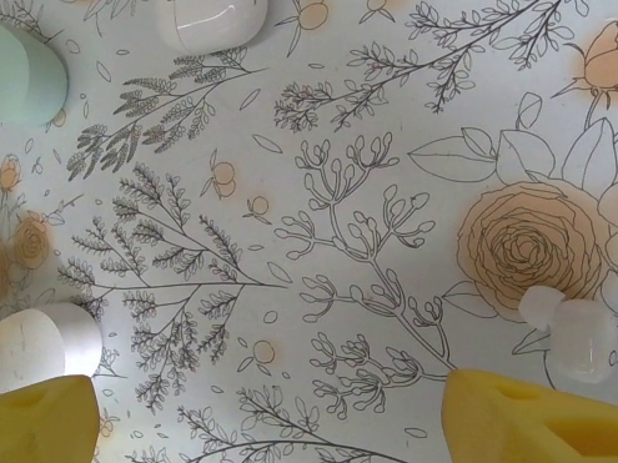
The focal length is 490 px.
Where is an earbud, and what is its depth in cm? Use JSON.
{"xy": [571, 335], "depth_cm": 13.3}
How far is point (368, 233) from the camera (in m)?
0.163
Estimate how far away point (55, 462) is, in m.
0.077
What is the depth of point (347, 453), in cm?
16.8
